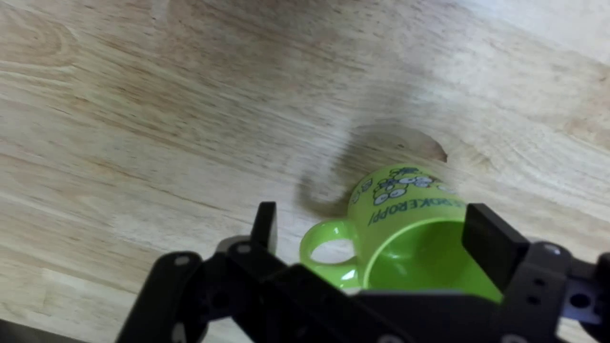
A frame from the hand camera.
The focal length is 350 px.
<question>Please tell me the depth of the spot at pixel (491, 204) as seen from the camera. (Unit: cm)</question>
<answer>It's 27.6 centimeters away.</answer>
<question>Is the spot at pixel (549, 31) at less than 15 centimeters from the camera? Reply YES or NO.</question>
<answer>NO</answer>
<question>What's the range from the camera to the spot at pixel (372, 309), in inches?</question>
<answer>3.2 inches from the camera.</answer>
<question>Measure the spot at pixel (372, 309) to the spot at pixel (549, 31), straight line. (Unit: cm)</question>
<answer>They're about 24.9 centimeters apart.</answer>
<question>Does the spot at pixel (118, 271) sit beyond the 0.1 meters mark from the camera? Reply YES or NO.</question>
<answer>YES</answer>
